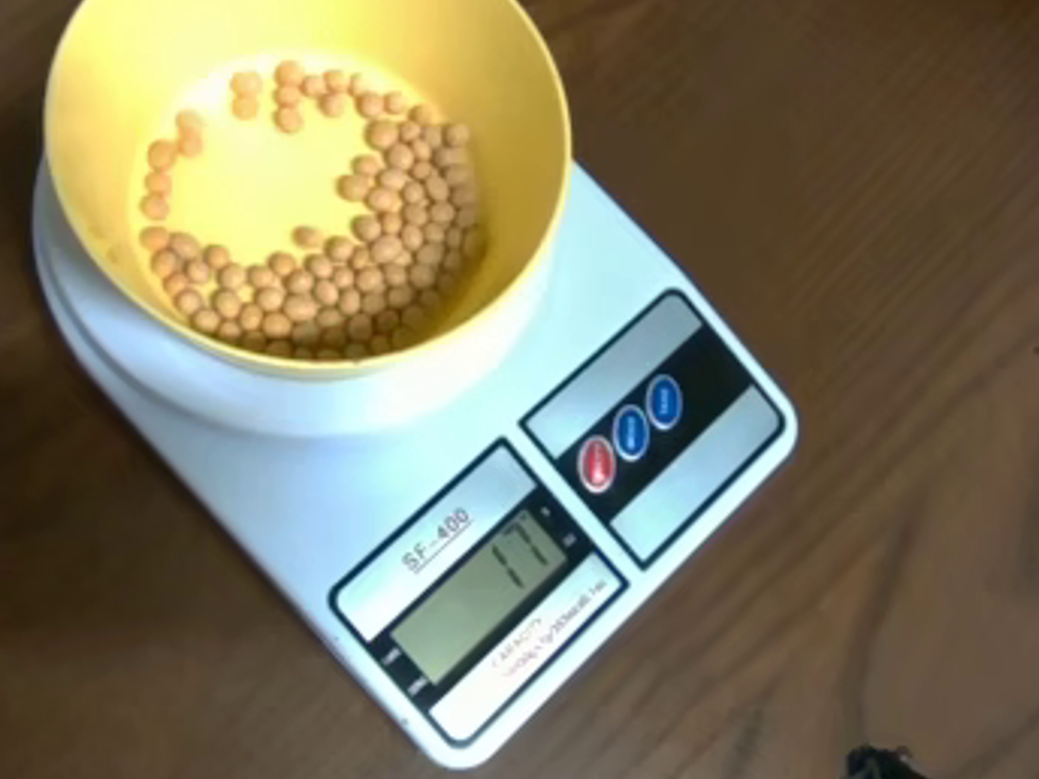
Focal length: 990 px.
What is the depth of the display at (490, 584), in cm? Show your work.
Real span: about 5.1 cm
Edge pixels: (413, 659), (546, 531)
Span in the image = sqrt((546 - 413)^2 + (659 - 531)^2) = 185 px
Distance = focal length * real span / span in the image = 990 * 5.1 / 185 = 27.3 cm
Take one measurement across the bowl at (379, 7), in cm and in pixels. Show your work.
Real span: about 11.8 cm
Edge pixels: (46, 155), (569, 155)
Span in the image = 569 - 46 = 523 px
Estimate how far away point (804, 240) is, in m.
0.330
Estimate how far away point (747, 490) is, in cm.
28.9
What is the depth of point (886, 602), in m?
0.302
